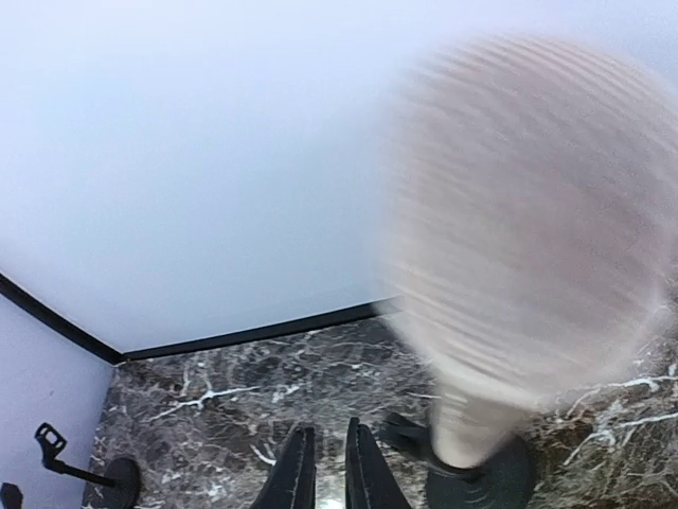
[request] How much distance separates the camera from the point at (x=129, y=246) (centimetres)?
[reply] Close to 45.2 centimetres.
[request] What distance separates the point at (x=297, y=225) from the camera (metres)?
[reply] 0.406 metres from the camera.
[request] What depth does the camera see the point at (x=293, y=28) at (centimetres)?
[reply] 24.2 centimetres, roughly.
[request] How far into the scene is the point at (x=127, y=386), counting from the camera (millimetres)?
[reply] Close to 651 millimetres.
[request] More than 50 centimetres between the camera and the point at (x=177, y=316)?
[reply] yes
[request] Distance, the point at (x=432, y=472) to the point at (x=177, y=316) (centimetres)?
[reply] 47.4 centimetres or so.
